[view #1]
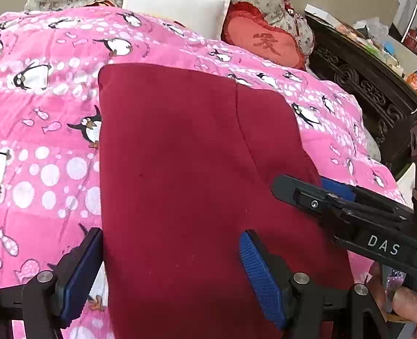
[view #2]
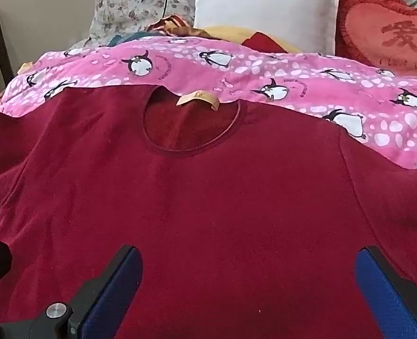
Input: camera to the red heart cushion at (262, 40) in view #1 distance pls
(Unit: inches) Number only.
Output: 31.2
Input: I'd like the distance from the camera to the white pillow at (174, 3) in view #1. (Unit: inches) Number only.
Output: 24.9
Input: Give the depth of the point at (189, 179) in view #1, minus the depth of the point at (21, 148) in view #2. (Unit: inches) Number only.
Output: -6.1
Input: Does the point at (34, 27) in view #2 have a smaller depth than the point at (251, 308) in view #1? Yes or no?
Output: no
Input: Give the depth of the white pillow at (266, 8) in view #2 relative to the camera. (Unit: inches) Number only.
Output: 25.4
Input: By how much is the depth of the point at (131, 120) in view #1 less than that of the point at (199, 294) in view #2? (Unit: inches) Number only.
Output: 1.8
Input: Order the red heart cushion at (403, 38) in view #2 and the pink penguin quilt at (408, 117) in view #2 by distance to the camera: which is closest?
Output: pink penguin quilt
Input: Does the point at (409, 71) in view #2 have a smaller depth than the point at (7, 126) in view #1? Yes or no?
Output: no
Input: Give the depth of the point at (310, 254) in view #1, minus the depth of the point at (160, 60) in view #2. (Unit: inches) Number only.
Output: -10.3
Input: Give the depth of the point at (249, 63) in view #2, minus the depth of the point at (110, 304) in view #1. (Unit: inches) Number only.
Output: 13.5
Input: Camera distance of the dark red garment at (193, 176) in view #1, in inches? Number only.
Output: 5.1
